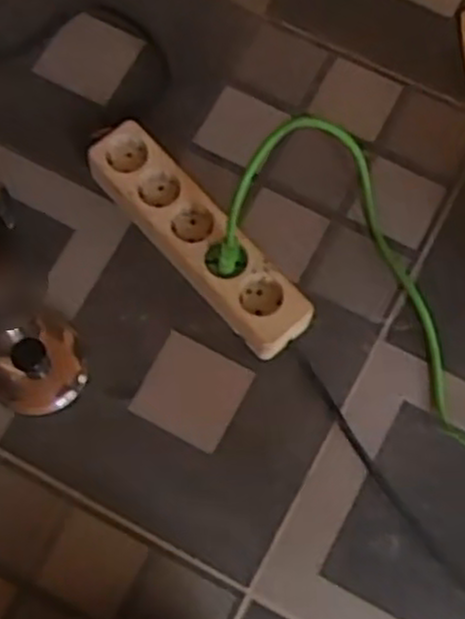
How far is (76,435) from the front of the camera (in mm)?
634

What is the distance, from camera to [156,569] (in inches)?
23.83

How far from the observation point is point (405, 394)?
0.672 m

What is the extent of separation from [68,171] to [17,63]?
0.124m

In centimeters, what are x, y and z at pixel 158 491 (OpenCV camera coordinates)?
(-6.1, 15.2, 62.7)

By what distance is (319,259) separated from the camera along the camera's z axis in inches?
28.17

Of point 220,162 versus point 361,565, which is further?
point 220,162

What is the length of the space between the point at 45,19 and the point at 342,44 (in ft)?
0.943

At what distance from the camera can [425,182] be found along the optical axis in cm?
73.7

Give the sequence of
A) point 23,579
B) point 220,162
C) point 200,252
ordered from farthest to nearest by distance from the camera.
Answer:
point 220,162, point 200,252, point 23,579

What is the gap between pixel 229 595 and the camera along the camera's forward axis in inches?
23.81

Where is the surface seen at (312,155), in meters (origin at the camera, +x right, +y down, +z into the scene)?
(0.071, -0.138, 0.726)

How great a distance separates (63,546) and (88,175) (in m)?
0.335

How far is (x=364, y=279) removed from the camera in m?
0.710

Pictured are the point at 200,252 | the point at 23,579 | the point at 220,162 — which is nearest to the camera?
the point at 23,579

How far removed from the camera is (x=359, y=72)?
782mm

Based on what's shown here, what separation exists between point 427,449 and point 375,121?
314 mm

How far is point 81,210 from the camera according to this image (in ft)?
2.314

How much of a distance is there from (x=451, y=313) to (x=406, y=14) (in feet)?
1.021

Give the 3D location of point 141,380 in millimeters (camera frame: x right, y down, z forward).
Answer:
(-79, 62, 659)

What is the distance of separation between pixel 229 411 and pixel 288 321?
0.091m

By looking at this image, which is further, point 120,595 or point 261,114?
point 261,114
